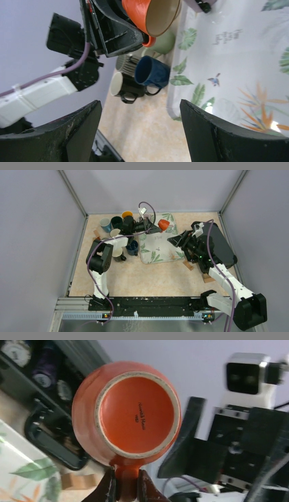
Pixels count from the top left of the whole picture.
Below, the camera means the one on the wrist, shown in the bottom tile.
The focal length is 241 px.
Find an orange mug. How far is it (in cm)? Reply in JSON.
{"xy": [126, 414], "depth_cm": 10.8}
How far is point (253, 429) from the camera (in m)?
0.264
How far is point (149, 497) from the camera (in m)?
0.098
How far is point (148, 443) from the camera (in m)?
0.109
